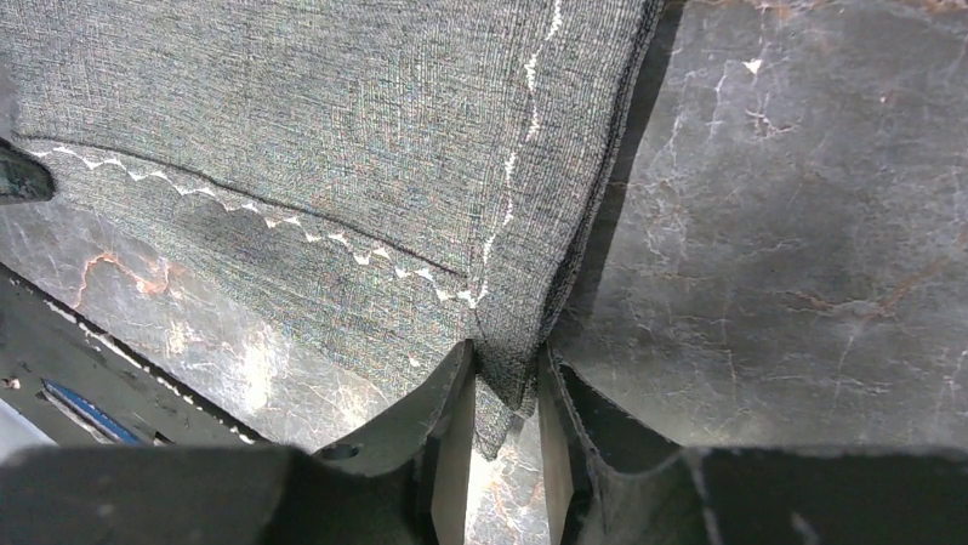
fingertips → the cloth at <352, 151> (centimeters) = 7.5
